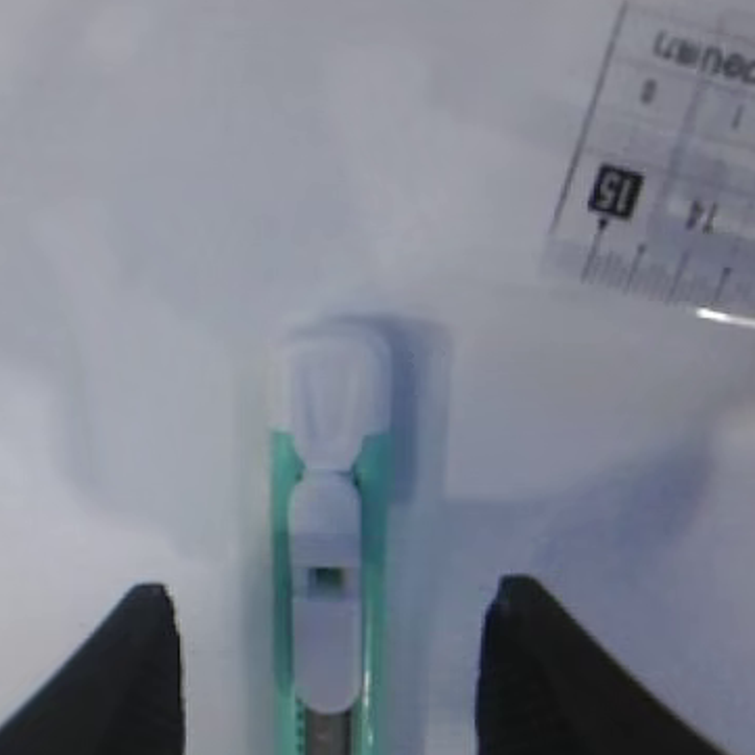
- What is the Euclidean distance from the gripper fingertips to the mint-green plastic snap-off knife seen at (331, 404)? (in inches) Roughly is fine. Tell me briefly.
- Around 1 in, I'd say.
